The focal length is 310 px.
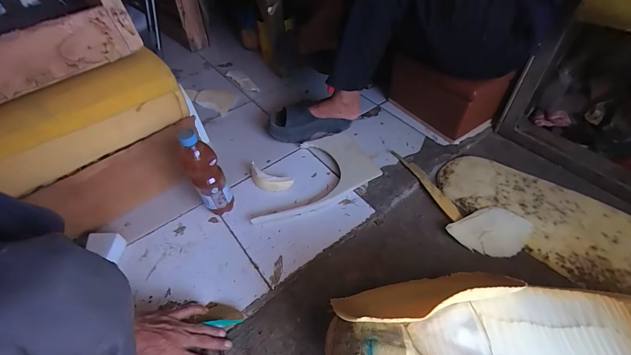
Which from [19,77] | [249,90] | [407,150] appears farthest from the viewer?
[249,90]

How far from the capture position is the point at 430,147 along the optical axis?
0.859 m

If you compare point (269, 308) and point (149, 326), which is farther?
point (269, 308)

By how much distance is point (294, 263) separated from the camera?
2.106 ft

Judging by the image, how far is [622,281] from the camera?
1.874 feet

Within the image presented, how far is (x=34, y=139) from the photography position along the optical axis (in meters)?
0.529

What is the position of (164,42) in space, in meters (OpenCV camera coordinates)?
(-0.563, -0.505, 1.159)

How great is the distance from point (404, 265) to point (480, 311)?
20.8cm

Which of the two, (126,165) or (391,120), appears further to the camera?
(391,120)

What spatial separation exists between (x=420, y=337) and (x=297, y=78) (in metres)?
0.813

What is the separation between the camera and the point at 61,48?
502mm

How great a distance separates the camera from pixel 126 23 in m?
0.534

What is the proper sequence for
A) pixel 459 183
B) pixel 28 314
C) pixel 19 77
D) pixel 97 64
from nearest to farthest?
1. pixel 28 314
2. pixel 19 77
3. pixel 97 64
4. pixel 459 183

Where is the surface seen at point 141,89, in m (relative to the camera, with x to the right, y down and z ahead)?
(-0.331, -0.167, 0.589)

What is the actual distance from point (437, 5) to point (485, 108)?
1.000 feet

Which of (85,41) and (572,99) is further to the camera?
(572,99)

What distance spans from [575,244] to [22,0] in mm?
1210

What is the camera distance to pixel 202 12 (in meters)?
1.087

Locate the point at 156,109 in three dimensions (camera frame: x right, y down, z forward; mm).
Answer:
(-322, -137, 626)

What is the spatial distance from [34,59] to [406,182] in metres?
0.756

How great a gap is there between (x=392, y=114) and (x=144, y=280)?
783 millimetres

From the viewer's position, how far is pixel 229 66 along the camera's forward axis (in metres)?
1.118

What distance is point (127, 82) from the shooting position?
1.873 ft
